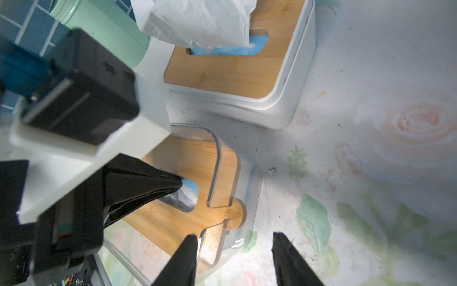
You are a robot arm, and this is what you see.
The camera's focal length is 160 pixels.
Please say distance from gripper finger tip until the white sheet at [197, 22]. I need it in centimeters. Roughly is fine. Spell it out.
Eighteen centimetres.
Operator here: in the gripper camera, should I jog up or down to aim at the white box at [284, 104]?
Up.
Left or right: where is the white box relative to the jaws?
Right.
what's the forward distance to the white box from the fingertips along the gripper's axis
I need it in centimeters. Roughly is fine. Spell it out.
Eleven centimetres.
